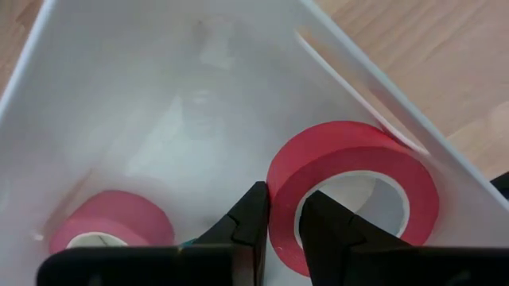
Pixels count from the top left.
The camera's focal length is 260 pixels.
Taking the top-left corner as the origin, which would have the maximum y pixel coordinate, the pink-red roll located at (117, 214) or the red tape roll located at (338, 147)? the pink-red roll
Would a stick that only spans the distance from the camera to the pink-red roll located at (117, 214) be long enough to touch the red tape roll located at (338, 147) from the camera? yes
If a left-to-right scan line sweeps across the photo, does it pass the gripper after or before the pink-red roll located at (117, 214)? after
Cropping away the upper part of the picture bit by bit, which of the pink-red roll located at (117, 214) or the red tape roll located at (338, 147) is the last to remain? the pink-red roll
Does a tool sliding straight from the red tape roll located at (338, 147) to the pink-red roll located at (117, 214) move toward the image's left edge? yes
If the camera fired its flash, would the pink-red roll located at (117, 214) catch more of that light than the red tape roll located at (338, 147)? no
